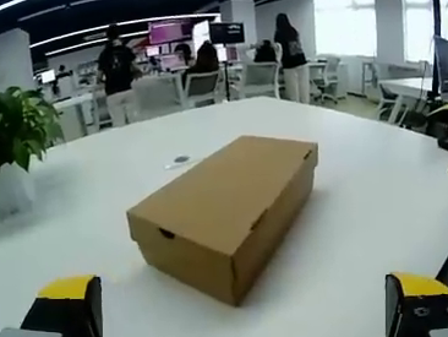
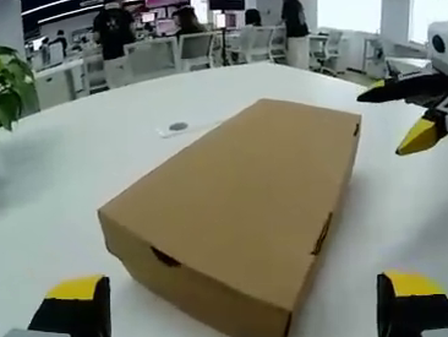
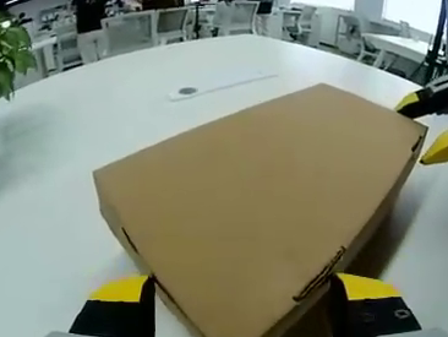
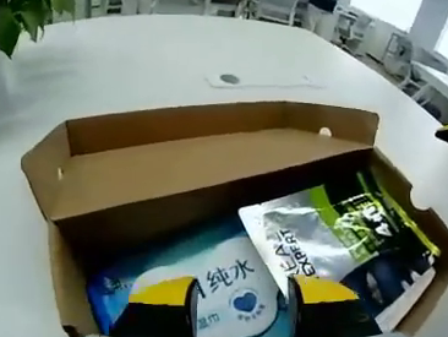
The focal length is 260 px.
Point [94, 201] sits 146 mm from the camera.
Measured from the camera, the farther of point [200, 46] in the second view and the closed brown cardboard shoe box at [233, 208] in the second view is point [200, 46] in the second view.
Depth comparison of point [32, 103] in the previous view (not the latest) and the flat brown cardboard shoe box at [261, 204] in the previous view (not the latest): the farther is point [32, 103] in the previous view (not the latest).
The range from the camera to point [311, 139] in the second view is 259 mm.
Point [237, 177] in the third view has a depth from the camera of 160 mm.
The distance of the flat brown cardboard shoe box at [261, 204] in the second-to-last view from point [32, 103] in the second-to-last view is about 738 mm.
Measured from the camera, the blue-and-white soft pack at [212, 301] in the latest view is 158 mm away.
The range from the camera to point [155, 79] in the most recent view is 442 mm.
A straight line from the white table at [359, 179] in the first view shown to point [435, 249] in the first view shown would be 235 mm long.
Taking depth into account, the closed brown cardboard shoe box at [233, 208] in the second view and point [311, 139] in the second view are 131 mm apart.
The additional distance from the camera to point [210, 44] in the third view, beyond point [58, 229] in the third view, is 714 mm.
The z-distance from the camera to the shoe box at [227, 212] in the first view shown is 284 mm.
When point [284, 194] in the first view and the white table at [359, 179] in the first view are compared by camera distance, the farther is the white table at [359, 179] in the first view.
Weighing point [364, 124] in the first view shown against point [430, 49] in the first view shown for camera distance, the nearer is point [364, 124] in the first view shown.
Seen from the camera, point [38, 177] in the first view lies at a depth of 684 mm.
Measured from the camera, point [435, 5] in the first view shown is 634 mm away.
